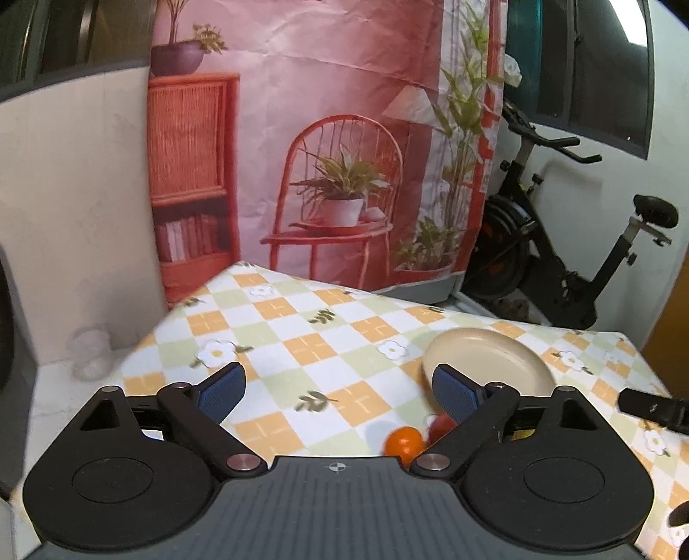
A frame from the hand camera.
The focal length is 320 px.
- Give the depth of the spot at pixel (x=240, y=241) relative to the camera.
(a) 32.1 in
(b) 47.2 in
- (a)
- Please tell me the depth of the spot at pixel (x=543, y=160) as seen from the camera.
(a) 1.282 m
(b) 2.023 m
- (a)
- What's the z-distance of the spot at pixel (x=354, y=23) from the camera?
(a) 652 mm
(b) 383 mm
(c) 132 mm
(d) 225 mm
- (a)
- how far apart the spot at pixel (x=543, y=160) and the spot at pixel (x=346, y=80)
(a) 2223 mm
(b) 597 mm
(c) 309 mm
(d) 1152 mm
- (d)
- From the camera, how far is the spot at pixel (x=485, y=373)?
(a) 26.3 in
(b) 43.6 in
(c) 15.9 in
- (c)
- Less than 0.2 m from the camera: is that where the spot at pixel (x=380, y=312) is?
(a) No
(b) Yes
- (a)
